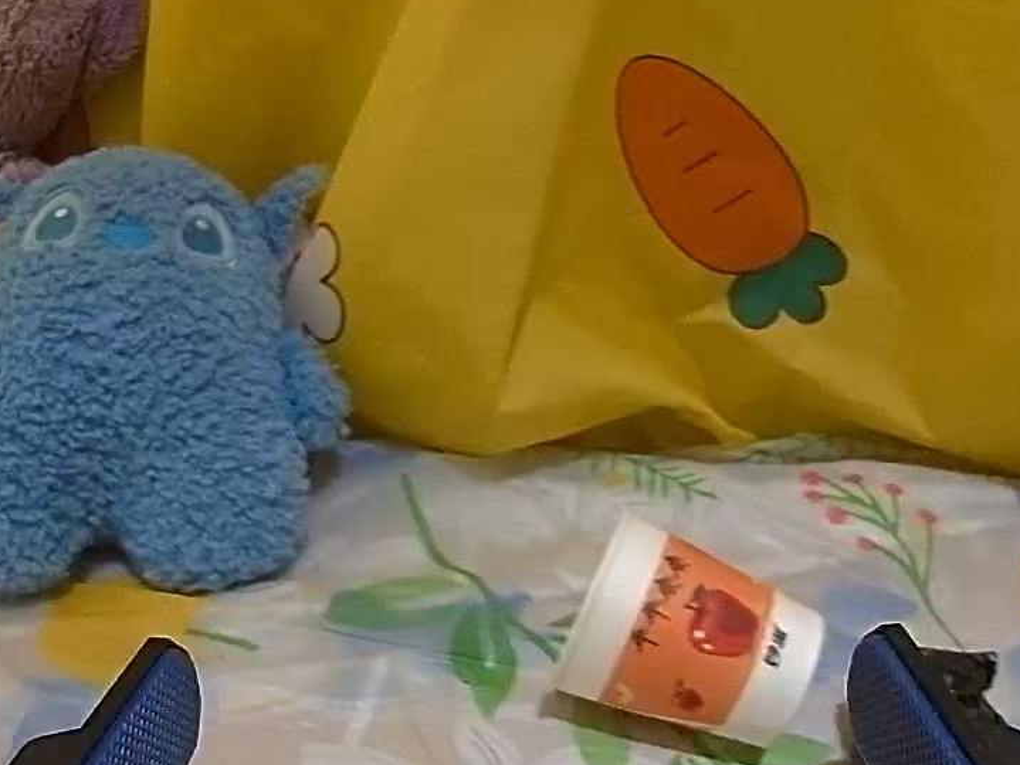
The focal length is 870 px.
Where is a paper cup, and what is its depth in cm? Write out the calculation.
Position in the image: (688, 639)
Edge pixels: (662, 718), (730, 567)
Apparent size = √((730 − 662)² + (718 − 567)²) = 166 px
Real size ≈ 5.6 cm
Depth = focal length × real size / apparent size = 870 × 5.6 / 166 = 29.3 cm
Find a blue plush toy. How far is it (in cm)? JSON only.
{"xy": [112, 383], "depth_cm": 29.9}
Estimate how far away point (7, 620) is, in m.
0.28
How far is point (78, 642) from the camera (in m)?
0.28
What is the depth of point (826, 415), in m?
0.47
